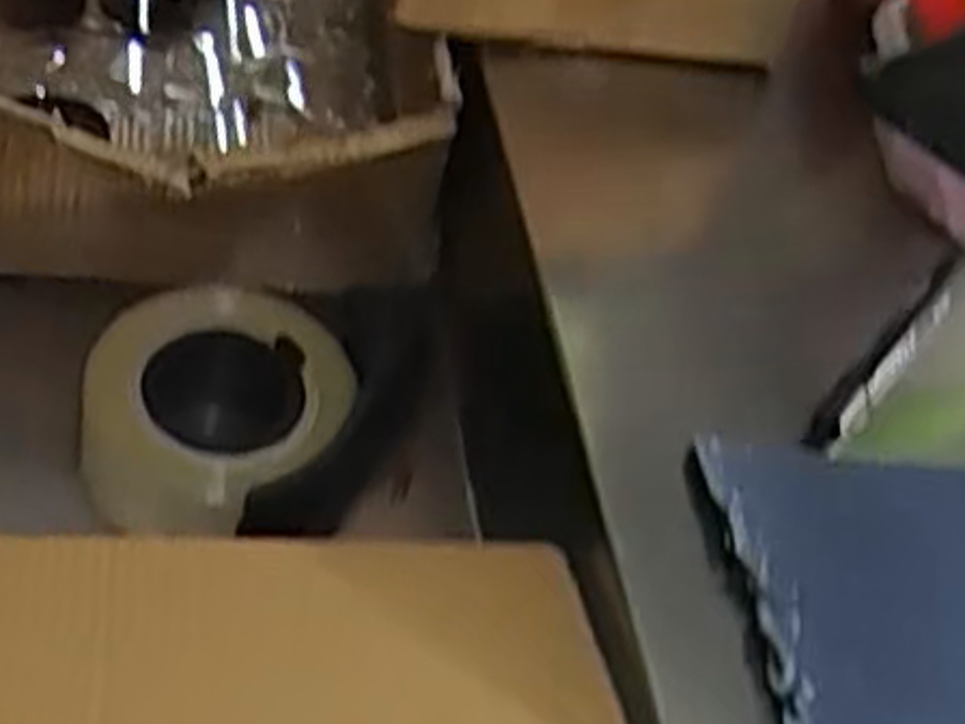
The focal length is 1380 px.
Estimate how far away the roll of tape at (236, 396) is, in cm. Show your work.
Edges: (79, 401), (356, 401)
True size ~ 12.8 cm
Size in pixels = 356 - 79 = 277 px
Distance from the camera = focal length * true size / size in pixels = 1380 * 12.8 / 277 = 63.8 cm
